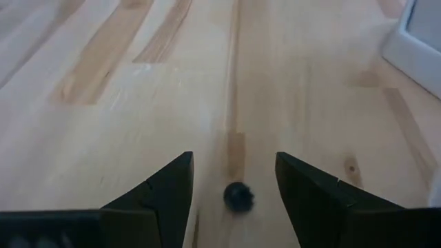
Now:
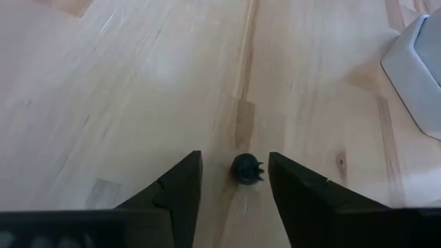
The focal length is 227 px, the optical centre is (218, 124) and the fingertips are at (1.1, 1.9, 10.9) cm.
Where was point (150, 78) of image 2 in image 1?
[150, 132]
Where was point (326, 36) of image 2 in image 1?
[313, 46]
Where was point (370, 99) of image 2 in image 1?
[377, 95]
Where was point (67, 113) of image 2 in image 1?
[89, 175]
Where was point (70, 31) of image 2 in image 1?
[89, 116]
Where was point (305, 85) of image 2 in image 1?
[297, 100]
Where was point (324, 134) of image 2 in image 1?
[326, 143]
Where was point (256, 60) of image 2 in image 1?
[241, 90]
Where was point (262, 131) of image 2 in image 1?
[255, 156]
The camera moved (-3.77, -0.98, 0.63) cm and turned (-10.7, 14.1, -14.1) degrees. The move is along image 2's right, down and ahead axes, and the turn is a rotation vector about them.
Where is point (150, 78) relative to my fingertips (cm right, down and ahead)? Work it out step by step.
Same point in image 1: (150, 132)
Lens distortion: small
Without the rotation = (150, 132) rotated by (10.7, -14.1, 14.1) degrees = (87, 61)
Shift in x = 87 - 150 = -63 px
Pixels from centre = 87 - 218 = -131 px
Depth = (focal length · move right - pixels from centre · move ahead) / shift = (227 · (-3.77) - (-131) · 0.63) / (-63) = (-855.79 - (-82.53)) / (-63) = -773.26 / (-63) = 12.3 cm
Right of the camera = (x - centre x) · depth / focal length = (150 - 218) · 12.3 / 227 = -3.7 cm
Down from the camera = (y - centre y) · depth / focal length = (78 - 124) · 12.3 / 227 = -2.5 cm
Offset = (right, down, depth) - fingertips = (-3.7, -2.5, 12.3) - (1.1, 1.9, 10.9) = (-4.8, -4.4, 1.4) cm
Would the fingertips close on that exact spot? no
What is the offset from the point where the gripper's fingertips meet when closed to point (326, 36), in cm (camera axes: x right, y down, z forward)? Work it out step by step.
Same point in image 1: (313, 46)
Lens distortion: small
Without the rotation = (313, 46) rotated by (10.7, -14.1, 14.1) degrees = (278, 23)
Shift in x = 278 - 326 = -48 px
Pixels from centre = 278 - 218 = 60 px
Depth = (focal length · move right - pixels from centre · move ahead) / shift = (227 · (-3.77) - 60 · 0.63) / (-48) = (-855.79 - 37.8) / (-48) = -893.59 / (-48) = 18.6 cm
Right of the camera = (x - centre x) · depth / focal length = (326 - 218) · 18.6 / 227 = 8.8 cm
Down from the camera = (y - centre y) · depth / focal length = (36 - 124) · 18.6 / 227 = -7.2 cm
Offset = (right, down, depth) - fingertips = (8.8, -7.2, 18.6) - (1.1, 1.9, 10.9) = (7.7, -9.1, 7.7) cm
Would the fingertips close on that exact spot? no
